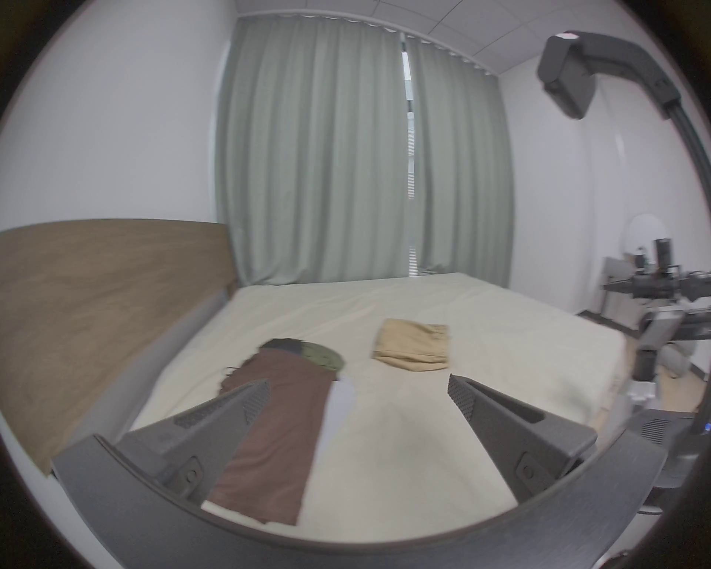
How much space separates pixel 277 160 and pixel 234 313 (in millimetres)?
1066

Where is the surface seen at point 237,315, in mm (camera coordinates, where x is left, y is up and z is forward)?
(579, -155, 851)

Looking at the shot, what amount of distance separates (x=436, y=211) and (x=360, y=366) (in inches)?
58.65

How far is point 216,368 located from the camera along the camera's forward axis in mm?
466

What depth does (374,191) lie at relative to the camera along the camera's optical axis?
55.26 inches

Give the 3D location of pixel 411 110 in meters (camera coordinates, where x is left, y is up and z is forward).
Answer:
(-0.489, 1.527, 1.284)

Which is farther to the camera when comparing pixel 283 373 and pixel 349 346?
pixel 349 346

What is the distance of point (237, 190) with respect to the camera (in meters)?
1.131

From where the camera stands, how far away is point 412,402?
1.333ft

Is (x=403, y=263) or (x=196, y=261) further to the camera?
(x=403, y=263)

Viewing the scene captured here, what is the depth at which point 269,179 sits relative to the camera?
119.6 centimetres

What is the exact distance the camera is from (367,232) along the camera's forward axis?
58.46 inches

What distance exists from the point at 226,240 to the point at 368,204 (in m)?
1.073

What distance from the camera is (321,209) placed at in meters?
1.381

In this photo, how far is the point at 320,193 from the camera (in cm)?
134.7

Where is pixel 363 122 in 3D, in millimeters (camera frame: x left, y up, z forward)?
(-62, 1250, 1210)

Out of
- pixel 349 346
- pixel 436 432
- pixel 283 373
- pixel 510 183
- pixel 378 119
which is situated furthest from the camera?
pixel 510 183

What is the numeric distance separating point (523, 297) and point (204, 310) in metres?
1.926

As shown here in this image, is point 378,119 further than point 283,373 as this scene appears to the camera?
Yes

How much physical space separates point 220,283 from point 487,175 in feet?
8.144

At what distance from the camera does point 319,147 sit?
47.82 inches

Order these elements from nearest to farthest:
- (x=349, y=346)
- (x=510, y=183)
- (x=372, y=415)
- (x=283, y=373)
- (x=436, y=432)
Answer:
(x=436, y=432) < (x=372, y=415) < (x=283, y=373) < (x=349, y=346) < (x=510, y=183)

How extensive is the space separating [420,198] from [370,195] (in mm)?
436
